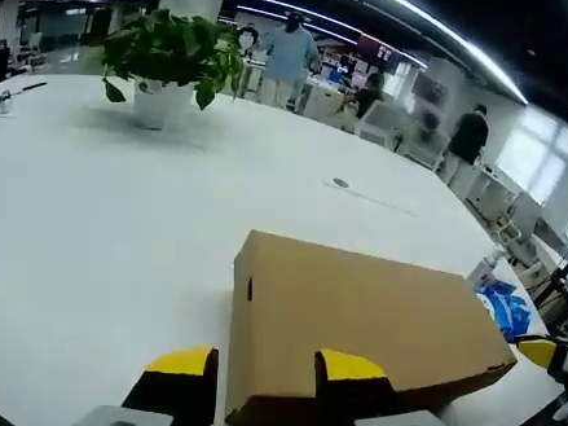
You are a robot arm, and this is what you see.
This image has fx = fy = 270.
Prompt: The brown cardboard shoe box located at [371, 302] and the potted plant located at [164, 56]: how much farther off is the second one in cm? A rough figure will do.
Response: by 23 centimetres

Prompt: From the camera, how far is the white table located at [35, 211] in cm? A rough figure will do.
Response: 26 centimetres, roughly.

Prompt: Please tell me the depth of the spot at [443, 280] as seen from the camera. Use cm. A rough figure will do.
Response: Around 27 centimetres.

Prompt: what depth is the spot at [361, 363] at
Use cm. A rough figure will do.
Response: It's roughly 9 centimetres from the lens.

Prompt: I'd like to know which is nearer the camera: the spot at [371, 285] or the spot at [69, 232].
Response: The spot at [371, 285] is closer.

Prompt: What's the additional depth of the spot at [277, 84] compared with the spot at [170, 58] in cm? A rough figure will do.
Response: It's 219 centimetres farther away.

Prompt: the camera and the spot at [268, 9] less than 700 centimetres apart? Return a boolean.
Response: true

